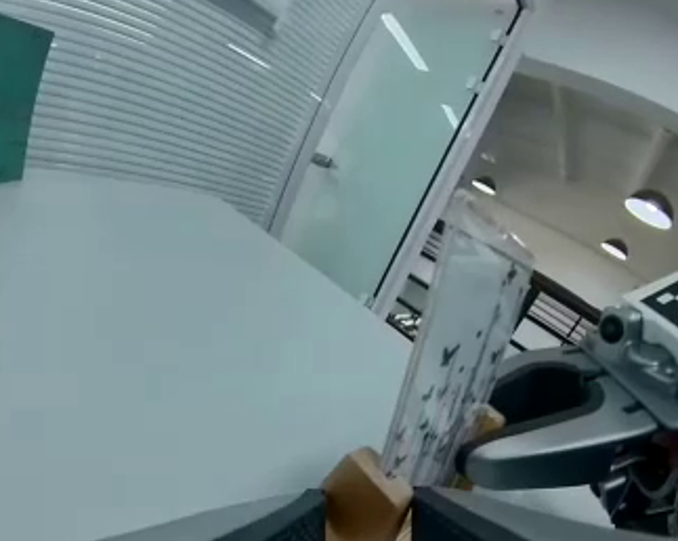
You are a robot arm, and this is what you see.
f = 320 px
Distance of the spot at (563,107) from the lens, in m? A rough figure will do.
3.49 m
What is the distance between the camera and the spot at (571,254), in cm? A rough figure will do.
451 cm
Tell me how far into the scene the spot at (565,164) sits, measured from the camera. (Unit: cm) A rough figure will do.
437 cm
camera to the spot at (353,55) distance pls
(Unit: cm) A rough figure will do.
99 cm
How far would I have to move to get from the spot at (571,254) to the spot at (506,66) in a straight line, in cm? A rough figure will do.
420 cm
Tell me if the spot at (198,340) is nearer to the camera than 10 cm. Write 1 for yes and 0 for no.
0
